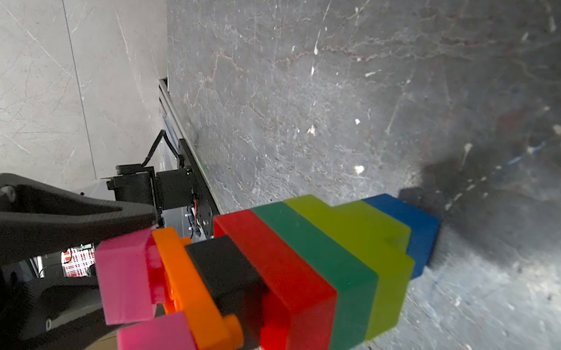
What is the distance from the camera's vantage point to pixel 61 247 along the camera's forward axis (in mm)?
117

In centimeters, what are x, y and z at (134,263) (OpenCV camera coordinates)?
(-6.4, 3.6, 12.8)

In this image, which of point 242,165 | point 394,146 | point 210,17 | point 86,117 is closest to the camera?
point 394,146

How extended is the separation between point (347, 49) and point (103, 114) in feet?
2.215

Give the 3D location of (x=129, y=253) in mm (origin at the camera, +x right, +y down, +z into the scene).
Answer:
(-66, 32, 126)

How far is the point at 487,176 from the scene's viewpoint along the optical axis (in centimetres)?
14.5

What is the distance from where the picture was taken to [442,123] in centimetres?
15.9

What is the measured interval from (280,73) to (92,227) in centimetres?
19.7

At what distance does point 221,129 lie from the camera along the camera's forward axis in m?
0.413

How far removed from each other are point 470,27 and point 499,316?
117mm

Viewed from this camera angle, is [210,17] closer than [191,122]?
Yes

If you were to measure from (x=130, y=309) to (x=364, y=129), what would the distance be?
0.159m

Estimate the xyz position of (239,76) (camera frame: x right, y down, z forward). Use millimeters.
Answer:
(-48, -100, 346)

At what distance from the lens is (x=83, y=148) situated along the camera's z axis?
71.7cm

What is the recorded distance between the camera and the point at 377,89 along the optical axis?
18.9 centimetres

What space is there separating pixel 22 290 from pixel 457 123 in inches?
8.80

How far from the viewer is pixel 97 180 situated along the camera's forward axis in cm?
77.7

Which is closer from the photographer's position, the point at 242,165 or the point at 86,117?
the point at 242,165

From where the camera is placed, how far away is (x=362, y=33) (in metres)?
0.193

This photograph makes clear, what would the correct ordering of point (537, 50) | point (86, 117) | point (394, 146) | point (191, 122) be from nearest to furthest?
1. point (537, 50)
2. point (394, 146)
3. point (191, 122)
4. point (86, 117)

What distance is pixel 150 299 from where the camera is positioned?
5.03 inches

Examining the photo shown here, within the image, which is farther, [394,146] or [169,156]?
[169,156]
